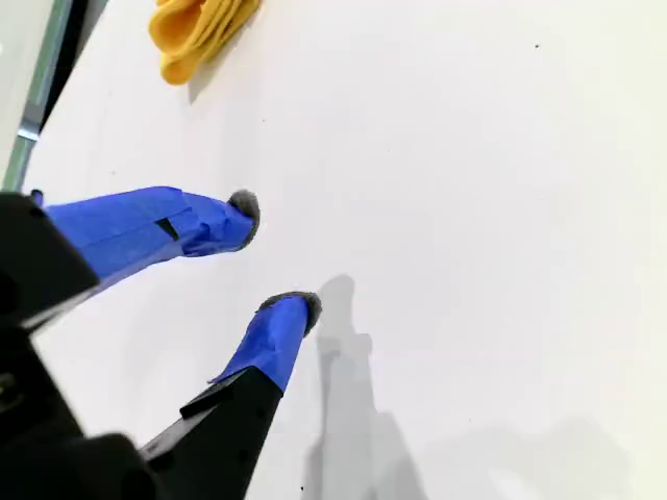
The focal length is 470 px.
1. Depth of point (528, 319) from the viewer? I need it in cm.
I'd say 11.9 centimeters.
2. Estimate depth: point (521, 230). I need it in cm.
12.3 centimeters, roughly.
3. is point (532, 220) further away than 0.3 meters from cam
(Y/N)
N
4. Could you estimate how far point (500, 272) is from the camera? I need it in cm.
12.6 centimeters, roughly.
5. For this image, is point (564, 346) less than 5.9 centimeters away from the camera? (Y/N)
N
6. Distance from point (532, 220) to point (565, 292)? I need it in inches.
It's about 0.8 inches.
